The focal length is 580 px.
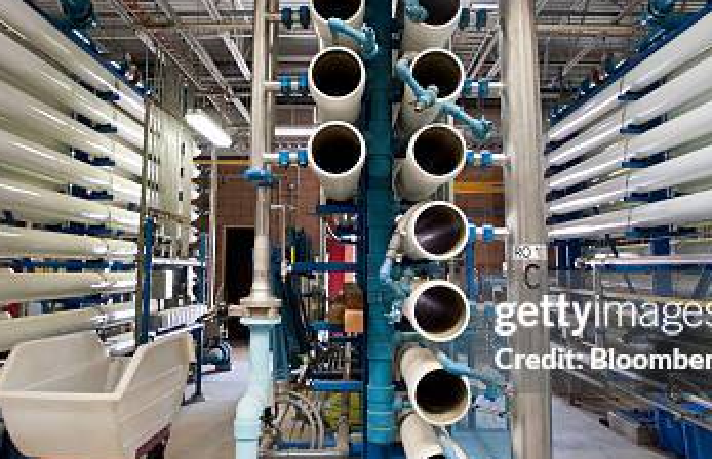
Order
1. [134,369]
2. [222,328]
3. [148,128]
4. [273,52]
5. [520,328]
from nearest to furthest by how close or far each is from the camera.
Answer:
[520,328]
[273,52]
[134,369]
[148,128]
[222,328]

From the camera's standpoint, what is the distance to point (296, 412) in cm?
359

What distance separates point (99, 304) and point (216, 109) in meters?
4.76

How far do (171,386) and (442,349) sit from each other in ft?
5.94

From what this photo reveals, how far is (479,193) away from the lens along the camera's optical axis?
431 inches

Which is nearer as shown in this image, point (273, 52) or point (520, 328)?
point (520, 328)

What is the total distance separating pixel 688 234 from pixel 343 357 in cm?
249

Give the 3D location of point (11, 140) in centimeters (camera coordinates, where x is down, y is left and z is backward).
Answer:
(-51, 197, -328)

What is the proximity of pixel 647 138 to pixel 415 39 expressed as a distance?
2.42m

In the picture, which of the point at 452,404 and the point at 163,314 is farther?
the point at 163,314

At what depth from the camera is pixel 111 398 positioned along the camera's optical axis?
267cm

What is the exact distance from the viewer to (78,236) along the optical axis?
427 cm

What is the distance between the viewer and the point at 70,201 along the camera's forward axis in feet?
13.2

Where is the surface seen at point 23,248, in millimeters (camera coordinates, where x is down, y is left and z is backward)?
(111, 2006, -3498)

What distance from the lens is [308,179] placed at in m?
10.7

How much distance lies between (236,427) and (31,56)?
2733 millimetres

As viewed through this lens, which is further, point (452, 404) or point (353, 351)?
point (353, 351)

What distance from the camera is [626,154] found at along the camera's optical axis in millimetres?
4260

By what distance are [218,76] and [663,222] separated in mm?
5674

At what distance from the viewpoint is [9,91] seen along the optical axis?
3207mm

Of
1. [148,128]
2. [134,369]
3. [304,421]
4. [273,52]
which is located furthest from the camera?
[148,128]

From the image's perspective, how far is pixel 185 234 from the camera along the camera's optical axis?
643 cm

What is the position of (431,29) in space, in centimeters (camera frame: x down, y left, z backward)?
(-80, -30, -224)
